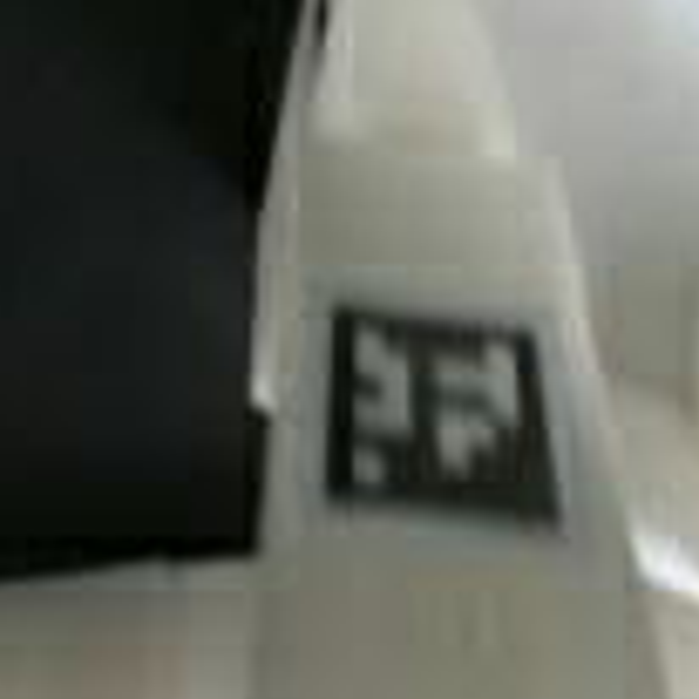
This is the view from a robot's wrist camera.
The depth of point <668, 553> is 15.9 centimetres.
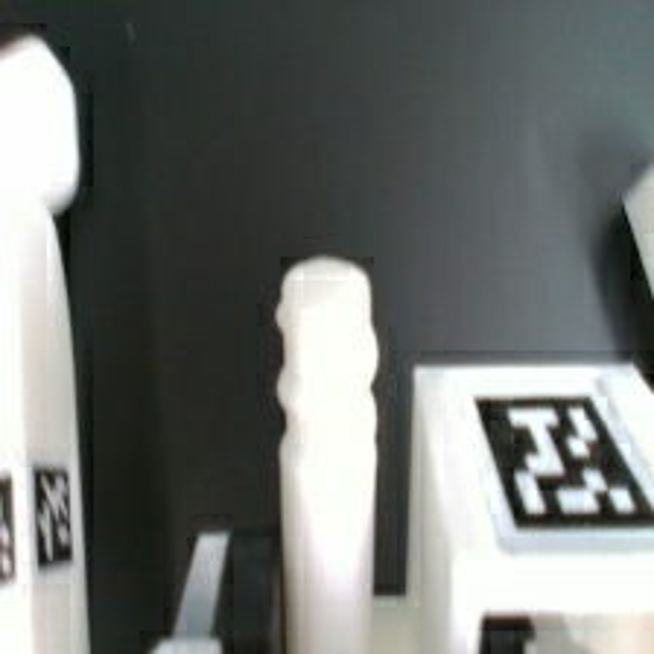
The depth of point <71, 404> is 18.5 centimetres.
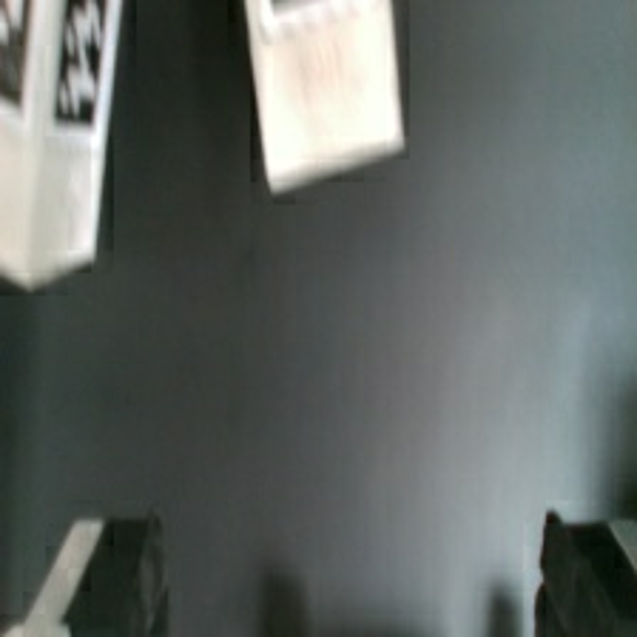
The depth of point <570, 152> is 12.7 centimetres.
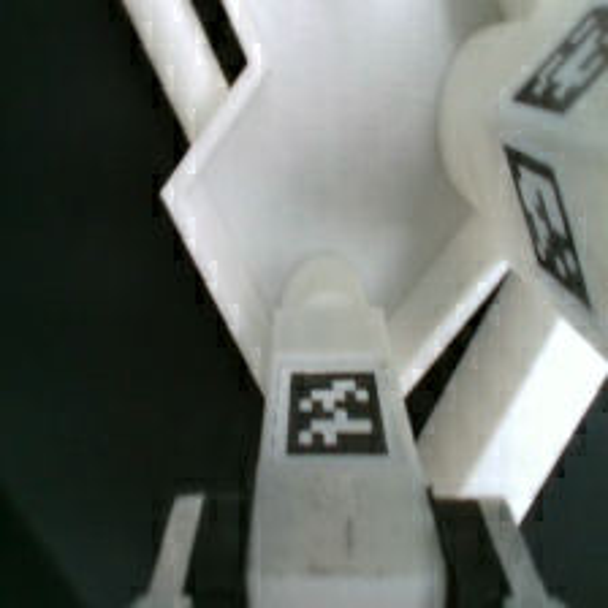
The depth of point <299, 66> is 14.0 centimetres.
